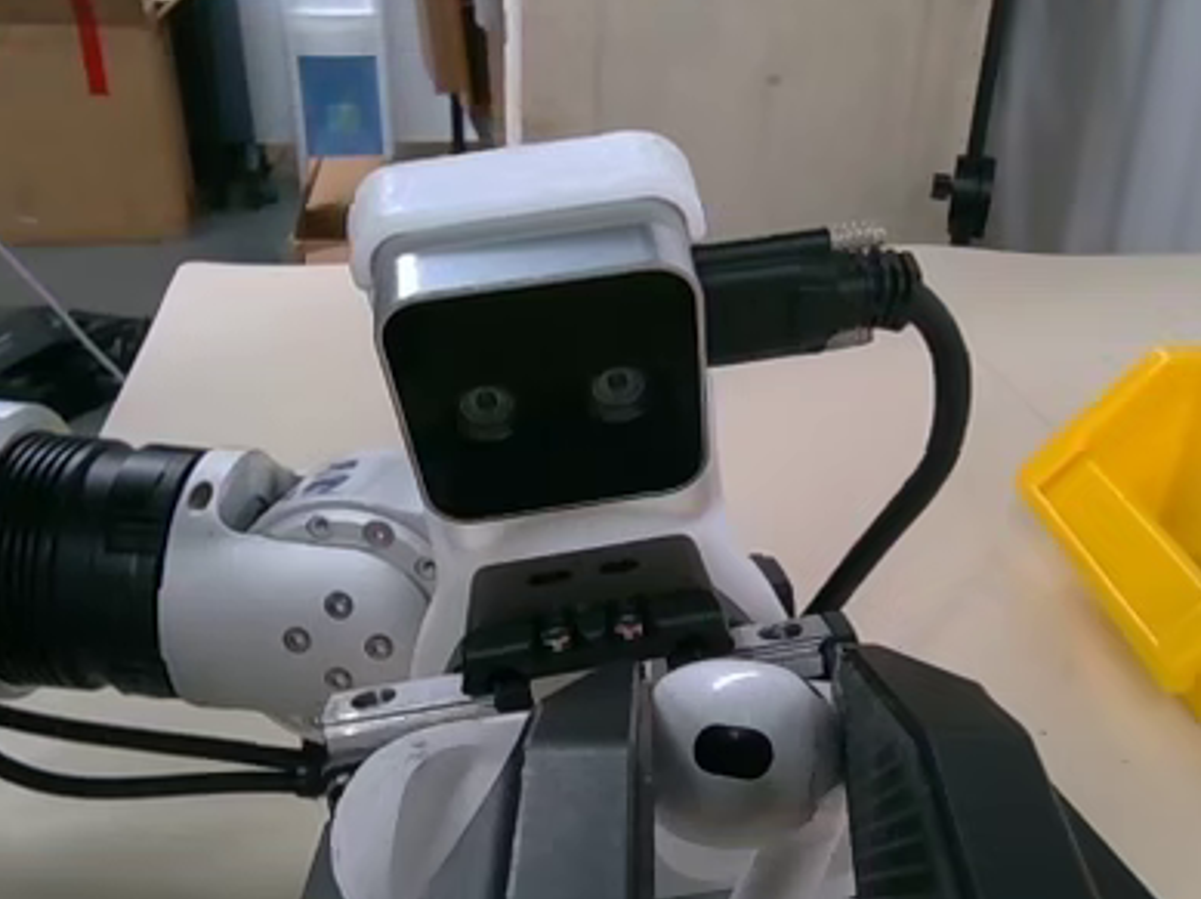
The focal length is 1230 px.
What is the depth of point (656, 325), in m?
0.152
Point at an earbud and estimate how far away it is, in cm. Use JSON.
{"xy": [745, 755], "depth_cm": 10.0}
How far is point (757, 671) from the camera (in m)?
0.101
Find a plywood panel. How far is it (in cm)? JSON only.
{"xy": [733, 29], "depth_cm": 97.2}
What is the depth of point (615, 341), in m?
0.152
